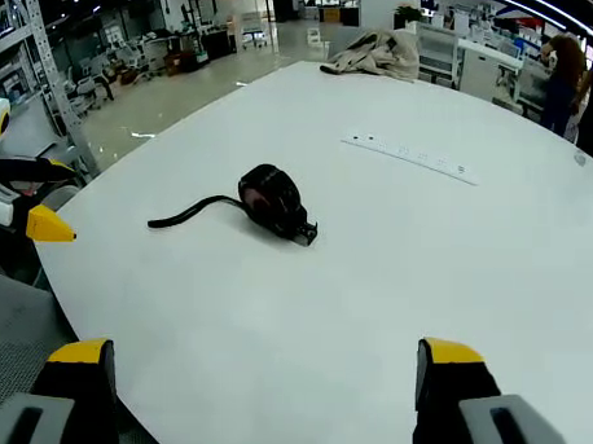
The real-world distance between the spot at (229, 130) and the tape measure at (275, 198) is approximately 36 cm.
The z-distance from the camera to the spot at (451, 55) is 214 cm.
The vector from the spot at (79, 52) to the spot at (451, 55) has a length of 616 cm.
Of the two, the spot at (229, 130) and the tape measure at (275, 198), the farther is the spot at (229, 130).
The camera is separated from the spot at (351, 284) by 32 cm.
